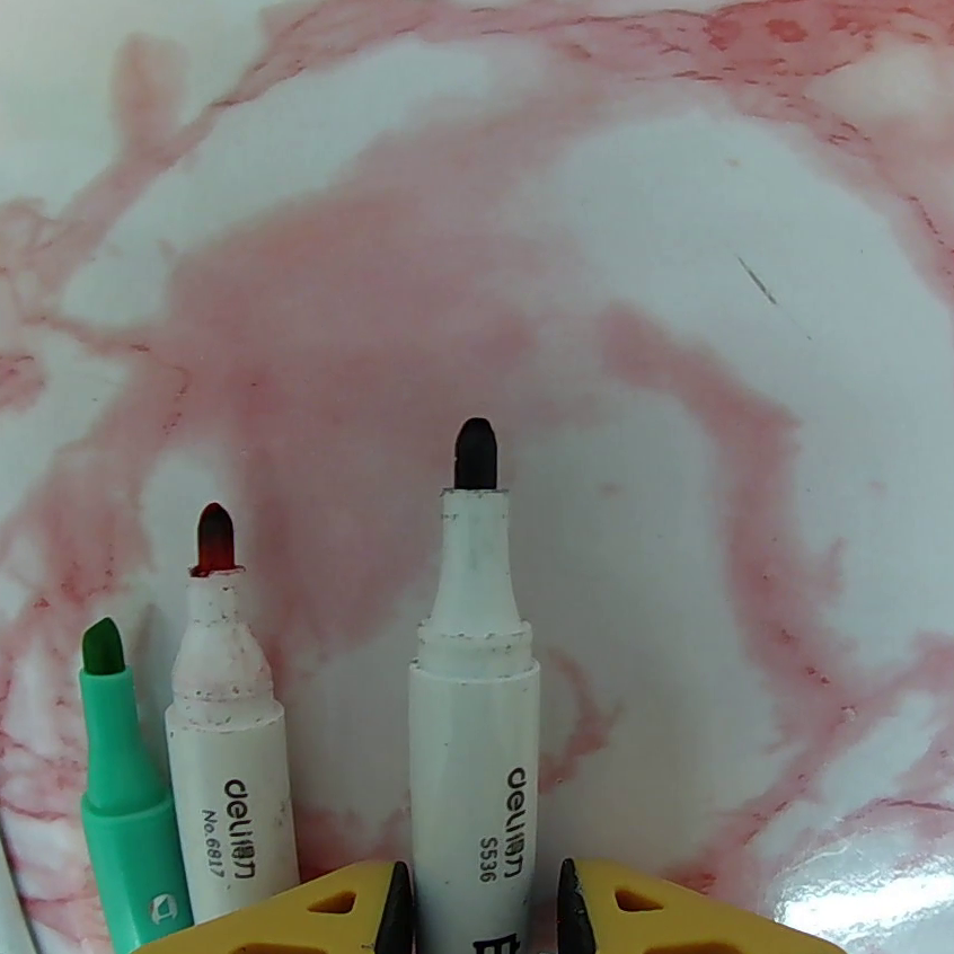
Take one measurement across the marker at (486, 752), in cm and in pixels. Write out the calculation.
True size ~ 1.3 cm
Opposite edges: (411, 752), (537, 752)
Apparent size = 537 - 411 = 126 px
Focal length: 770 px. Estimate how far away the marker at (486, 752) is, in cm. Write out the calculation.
Depth = focal length * true size / apparent size = 770 * 1.3 / 126 = 7.9 cm
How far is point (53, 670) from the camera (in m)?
0.10
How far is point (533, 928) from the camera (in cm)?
9.2
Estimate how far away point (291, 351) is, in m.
0.09
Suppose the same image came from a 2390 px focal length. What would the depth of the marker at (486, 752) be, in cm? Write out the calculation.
Depth = focal length * true size / apparent size = 2390 * 1.3 / 126 = 24.7 cm
